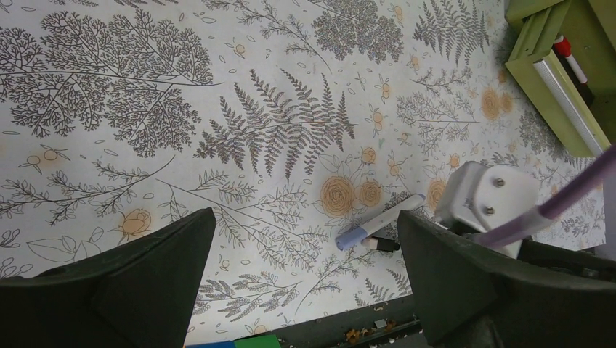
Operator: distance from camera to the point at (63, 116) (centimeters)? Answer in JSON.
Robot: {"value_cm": 20}
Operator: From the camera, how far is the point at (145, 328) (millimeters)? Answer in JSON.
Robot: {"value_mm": 87}
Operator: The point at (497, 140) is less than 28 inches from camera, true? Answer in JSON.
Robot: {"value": true}
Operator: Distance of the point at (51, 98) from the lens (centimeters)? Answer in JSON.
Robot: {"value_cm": 20}
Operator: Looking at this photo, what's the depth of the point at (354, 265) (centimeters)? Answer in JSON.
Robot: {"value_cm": 31}
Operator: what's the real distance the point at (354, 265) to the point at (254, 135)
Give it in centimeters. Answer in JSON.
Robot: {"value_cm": 16}
